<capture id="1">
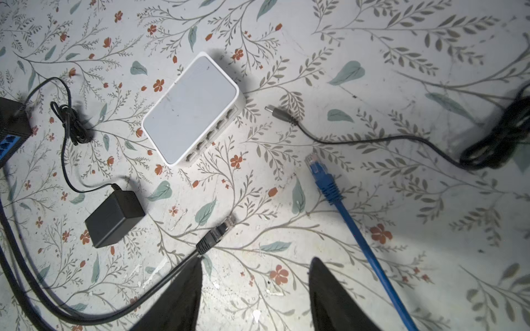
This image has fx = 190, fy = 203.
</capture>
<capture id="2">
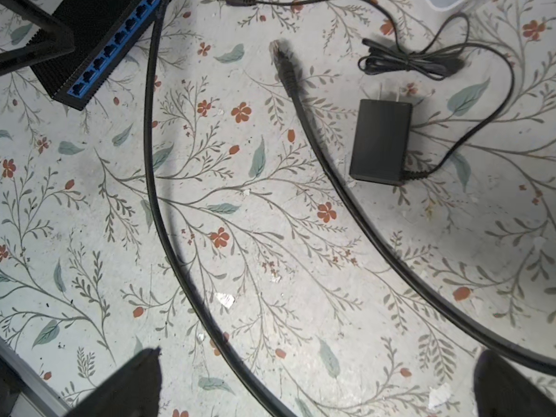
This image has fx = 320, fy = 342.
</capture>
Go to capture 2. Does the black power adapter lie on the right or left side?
right
